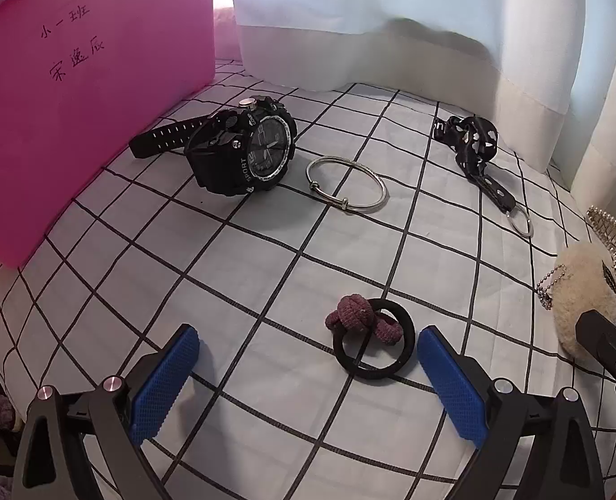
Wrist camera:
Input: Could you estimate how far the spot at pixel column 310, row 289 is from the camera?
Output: Roughly 13.0 cm
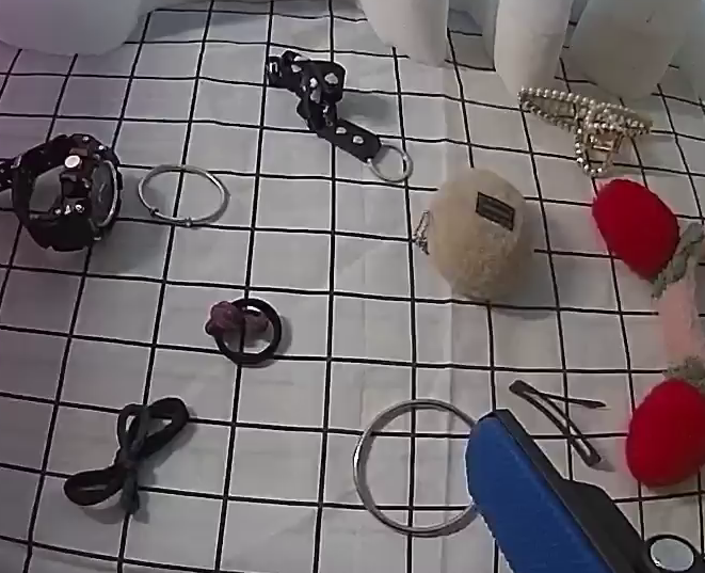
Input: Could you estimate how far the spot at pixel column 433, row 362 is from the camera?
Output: Roughly 36.2 cm
